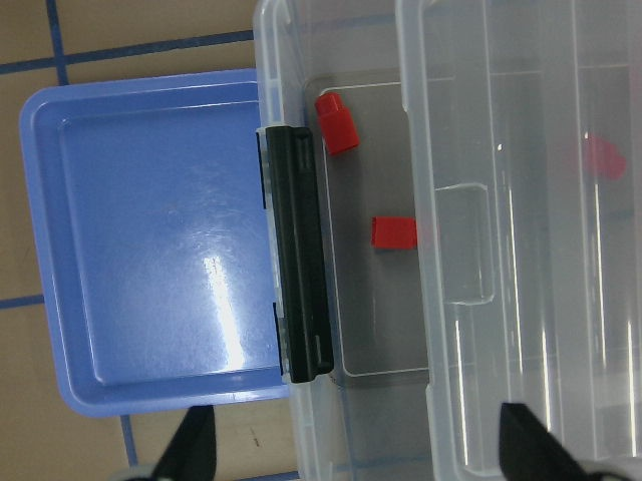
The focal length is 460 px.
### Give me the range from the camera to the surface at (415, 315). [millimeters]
496 millimeters

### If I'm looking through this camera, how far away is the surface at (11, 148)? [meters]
0.473 meters

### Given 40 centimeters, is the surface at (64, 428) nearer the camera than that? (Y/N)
N

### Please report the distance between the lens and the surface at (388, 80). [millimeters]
475 millimeters

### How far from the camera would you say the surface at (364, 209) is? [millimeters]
485 millimeters

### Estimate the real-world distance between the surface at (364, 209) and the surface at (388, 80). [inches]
5.3 inches

